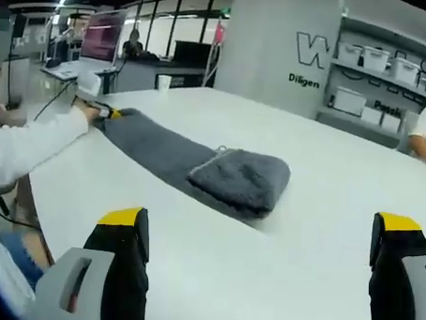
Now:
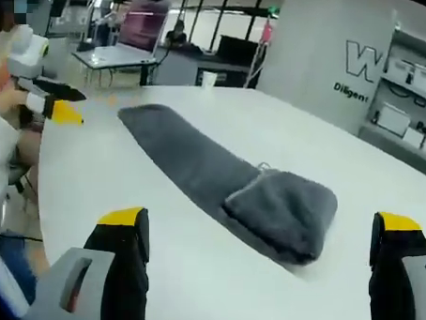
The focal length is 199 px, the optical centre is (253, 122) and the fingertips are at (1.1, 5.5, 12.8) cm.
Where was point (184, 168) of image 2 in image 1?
[153, 156]
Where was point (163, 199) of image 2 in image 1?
[138, 180]
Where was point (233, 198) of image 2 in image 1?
[196, 171]
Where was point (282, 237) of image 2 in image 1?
[241, 199]
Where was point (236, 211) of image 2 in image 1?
[199, 182]
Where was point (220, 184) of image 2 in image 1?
[185, 165]
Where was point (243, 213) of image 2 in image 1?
[205, 183]
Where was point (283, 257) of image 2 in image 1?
[243, 214]
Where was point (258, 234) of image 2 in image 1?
[220, 198]
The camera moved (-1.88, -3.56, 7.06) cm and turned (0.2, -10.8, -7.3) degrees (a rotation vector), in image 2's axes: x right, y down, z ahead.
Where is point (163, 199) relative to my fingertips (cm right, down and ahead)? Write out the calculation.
Match in image 1: (138, 180)
Lens distortion: too large to triangulate
Depth by eye ≈ 27.2 cm
Right of the camera ≈ -14.0 cm
Down from the camera ≈ 11.9 cm
From the fingertips = (right, down, depth) - fingertips = (-14.0, 11.9, 27.2) - (1.1, 5.5, 12.8) = (-15.1, 6.4, 14.4) cm
Is that point where the fingertips would close? no
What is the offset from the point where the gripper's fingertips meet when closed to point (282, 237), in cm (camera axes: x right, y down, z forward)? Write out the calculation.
Match in image 1: (241, 199)
Lens distortion: too large to triangulate
Depth by eye ≈ 23.8 cm
Right of the camera ≈ 4.0 cm
Down from the camera ≈ 15.7 cm
From the fingertips = (right, down, depth) - fingertips = (4.0, 15.7, 23.8) - (1.1, 5.5, 12.8) = (2.9, 10.2, 11.0) cm
Is that point where the fingertips would close? no
